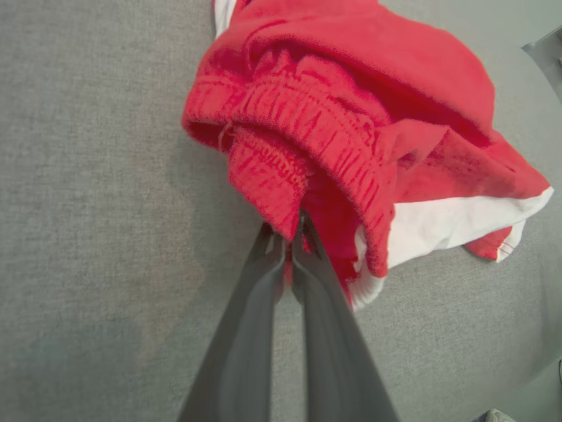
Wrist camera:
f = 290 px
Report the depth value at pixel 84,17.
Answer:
Looks like 14.1 cm.
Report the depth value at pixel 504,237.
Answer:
Looks like 22.2 cm.
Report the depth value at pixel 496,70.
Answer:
Looks like 36.6 cm.
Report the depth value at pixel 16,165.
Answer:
Looks like 11.4 cm.
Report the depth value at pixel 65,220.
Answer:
Looks like 11.7 cm.
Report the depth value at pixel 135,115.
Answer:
Looks like 13.9 cm.
